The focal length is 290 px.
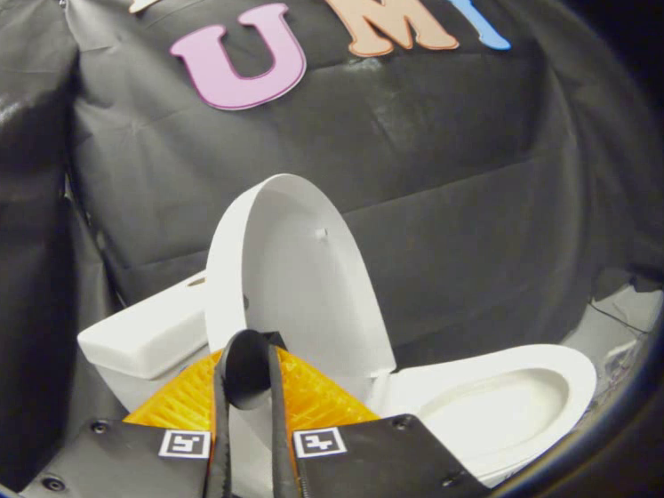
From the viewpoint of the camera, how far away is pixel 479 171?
65.1 centimetres

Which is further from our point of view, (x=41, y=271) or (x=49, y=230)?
(x=49, y=230)

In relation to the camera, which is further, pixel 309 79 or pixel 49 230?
pixel 309 79

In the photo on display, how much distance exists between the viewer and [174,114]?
1.761 feet

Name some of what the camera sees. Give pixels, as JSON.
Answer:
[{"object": "tank", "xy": [143, 339]}]

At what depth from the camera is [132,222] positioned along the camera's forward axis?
1.818 ft

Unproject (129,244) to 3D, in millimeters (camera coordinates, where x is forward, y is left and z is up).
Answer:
(561, 467, 10)

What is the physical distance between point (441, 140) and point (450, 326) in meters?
0.527

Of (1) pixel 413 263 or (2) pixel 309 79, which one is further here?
(1) pixel 413 263

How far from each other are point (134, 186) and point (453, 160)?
76.3 cm

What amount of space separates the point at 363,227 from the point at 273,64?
0.472 meters

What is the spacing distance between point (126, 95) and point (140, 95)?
42 mm

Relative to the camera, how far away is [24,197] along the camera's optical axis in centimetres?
29.8

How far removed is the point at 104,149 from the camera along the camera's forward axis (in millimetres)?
503

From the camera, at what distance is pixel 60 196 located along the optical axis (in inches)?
16.68

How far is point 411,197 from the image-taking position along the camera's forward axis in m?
0.646

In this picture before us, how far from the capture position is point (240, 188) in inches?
23.54

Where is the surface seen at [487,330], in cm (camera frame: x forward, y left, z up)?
(73.2, -47.0, -26.4)
